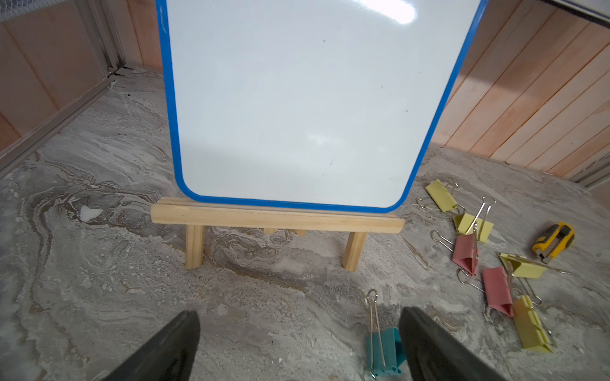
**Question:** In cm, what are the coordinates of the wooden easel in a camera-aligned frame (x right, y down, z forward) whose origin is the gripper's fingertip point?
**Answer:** (-8.6, -3.6, 7.5)

